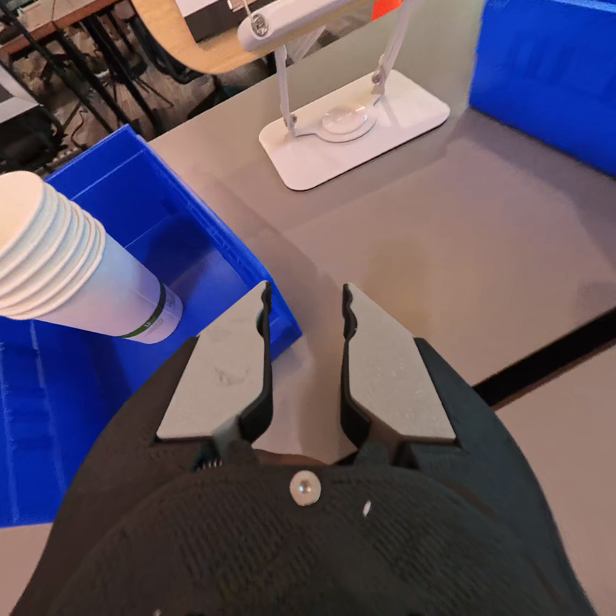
**Question:** How far into the scene is the spot at <520, 317>, counting from the camera?
**Answer:** Measured from the camera, the spot at <520, 317> is 20.9 centimetres away.

**Question:** what is the distance from camera to the spot at <53, 45> minus the distance to the spot at <278, 402>
**Answer:** The additional distance from the camera to the spot at <53, 45>, beyond the spot at <278, 402>, is 262.5 centimetres.

**Question:** Depth estimate for the grey bench located at <433, 266>, please.
**Answer:** The grey bench located at <433, 266> appears at a camera distance of 24.4 centimetres.

**Question:** What's the length of the vector from the grey bench located at <433, 266> to the spot at <278, 402>?
**Answer:** The vector from the grey bench located at <433, 266> to the spot at <278, 402> has a length of 19.0 centimetres.

